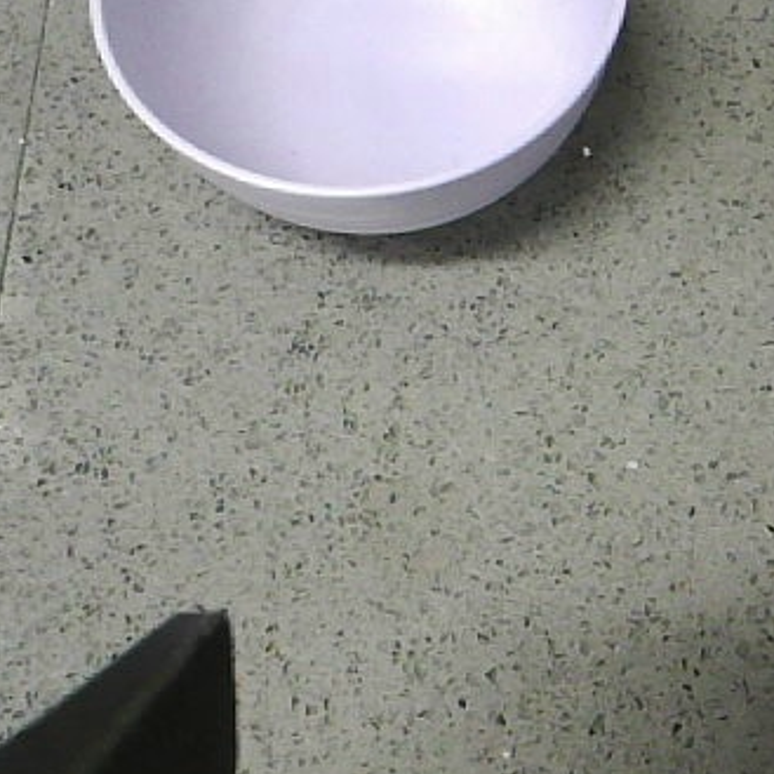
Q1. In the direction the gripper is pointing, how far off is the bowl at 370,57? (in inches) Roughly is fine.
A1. I'd say 10 inches.

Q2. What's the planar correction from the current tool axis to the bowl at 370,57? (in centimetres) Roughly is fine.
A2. Move the gripper 5 centimetres left and 4 centimetres up.

